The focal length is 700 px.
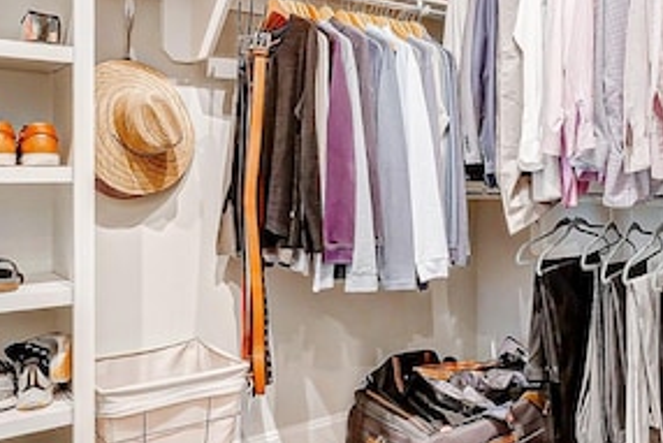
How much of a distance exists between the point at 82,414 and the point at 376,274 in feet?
2.70

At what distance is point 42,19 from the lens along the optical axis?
1.78m

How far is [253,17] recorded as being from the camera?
92.0 inches

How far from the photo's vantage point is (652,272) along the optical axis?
200 centimetres

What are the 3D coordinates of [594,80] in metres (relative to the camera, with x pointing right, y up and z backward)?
(0.71, 0.38, -1.80)

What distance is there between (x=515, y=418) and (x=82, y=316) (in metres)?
1.48

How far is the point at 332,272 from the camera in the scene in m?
2.07

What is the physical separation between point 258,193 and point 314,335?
0.74 meters

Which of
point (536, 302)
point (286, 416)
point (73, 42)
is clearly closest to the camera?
point (73, 42)

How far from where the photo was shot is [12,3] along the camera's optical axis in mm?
1967

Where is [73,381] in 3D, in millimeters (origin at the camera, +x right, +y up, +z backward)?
(-603, -376, -1810)

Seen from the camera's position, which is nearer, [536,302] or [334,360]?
[536,302]

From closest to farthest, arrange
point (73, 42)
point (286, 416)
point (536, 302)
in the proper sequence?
point (73, 42), point (536, 302), point (286, 416)

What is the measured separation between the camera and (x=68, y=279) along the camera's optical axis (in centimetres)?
184

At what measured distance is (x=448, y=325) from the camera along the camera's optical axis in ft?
9.73

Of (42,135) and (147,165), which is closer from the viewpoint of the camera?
(42,135)

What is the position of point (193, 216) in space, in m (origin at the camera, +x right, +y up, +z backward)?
(-0.42, 0.02, -2.32)

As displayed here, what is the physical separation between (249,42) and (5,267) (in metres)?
0.92

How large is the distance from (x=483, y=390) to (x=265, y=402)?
0.77 meters

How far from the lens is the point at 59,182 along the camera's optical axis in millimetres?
1776

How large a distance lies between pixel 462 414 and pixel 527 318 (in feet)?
1.80

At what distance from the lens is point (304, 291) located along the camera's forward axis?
101 inches

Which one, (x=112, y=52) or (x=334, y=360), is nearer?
(x=112, y=52)
